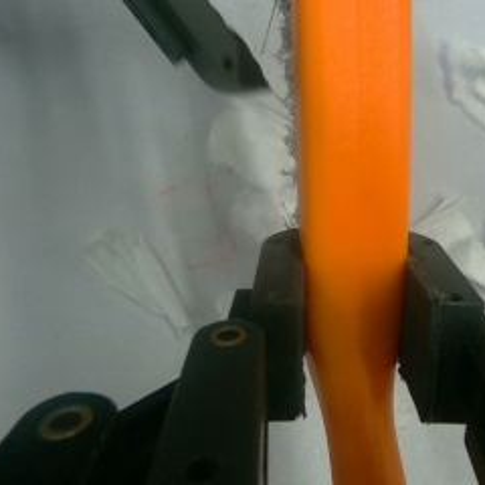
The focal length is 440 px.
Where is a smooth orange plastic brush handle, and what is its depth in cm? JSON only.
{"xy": [352, 33], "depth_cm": 7.8}
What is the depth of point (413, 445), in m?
0.181
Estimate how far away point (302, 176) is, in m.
0.088
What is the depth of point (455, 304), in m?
0.074
